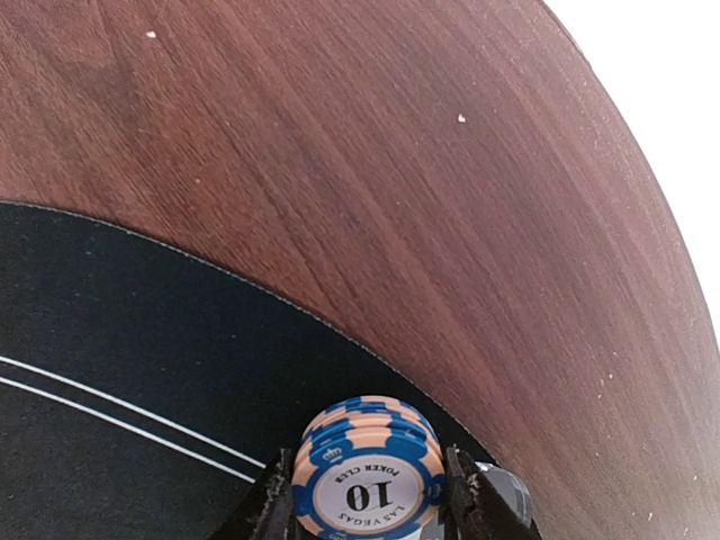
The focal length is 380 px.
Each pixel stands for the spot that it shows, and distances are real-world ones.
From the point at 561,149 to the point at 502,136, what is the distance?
0.041 metres

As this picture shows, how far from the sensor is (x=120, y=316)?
0.089 meters

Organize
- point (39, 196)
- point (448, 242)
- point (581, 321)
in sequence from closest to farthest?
point (39, 196)
point (448, 242)
point (581, 321)

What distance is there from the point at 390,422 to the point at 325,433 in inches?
0.62

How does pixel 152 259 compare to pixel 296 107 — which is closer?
pixel 152 259

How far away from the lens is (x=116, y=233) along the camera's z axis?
3.60 inches

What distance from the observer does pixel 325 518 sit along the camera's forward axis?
81 mm

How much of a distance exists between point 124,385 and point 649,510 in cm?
30.2

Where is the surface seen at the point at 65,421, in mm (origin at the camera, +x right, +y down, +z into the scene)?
(-85, 43, 79)

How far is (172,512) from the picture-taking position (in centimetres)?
8.6

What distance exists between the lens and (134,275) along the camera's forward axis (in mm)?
92

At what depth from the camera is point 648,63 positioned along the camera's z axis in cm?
17.8

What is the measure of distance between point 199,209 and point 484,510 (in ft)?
0.343

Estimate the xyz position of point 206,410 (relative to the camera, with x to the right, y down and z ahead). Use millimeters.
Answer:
(-44, 39, 95)

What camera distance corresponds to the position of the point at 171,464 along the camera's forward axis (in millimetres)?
88

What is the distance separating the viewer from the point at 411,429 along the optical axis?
0.087 meters

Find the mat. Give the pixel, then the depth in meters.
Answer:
[113,314], 0.089 meters

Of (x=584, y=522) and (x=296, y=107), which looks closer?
(x=296, y=107)
